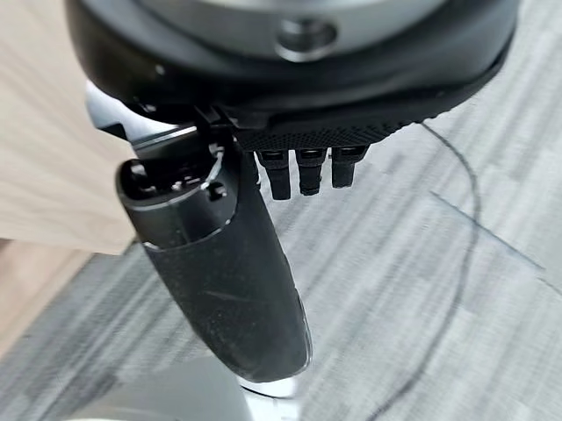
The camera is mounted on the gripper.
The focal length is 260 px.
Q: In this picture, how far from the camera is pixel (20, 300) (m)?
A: It's about 0.490 metres away.
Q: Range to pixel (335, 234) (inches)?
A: Its depth is about 23.9 inches.
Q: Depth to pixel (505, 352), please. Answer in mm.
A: Approximately 552 millimetres.
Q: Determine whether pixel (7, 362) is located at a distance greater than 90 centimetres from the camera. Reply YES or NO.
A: NO.
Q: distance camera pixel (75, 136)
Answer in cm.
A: The camera is 35.1 centimetres from pixel (75, 136).
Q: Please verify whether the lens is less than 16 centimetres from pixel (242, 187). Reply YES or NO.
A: YES.
